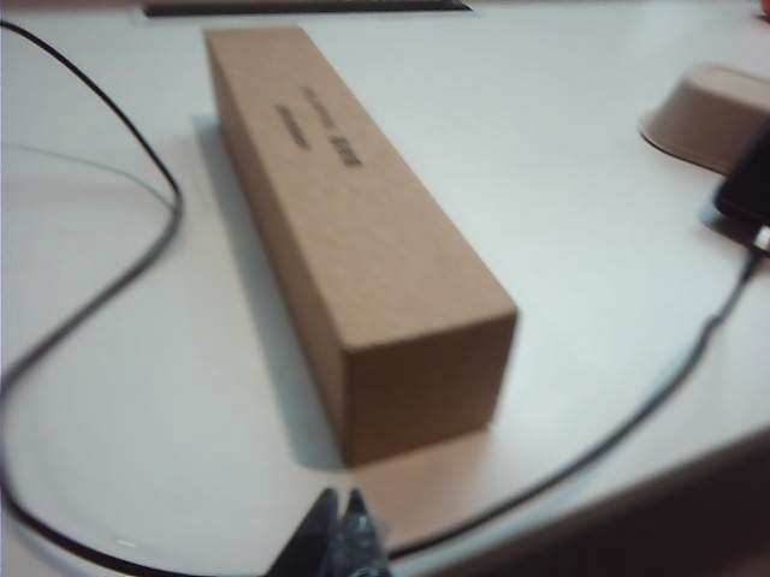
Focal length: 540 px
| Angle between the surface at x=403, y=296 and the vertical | 89 deg |
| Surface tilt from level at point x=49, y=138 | 0 deg |
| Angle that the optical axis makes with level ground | 42 deg |
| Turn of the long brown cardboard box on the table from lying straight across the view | 68 deg |
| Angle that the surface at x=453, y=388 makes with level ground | 86 deg |
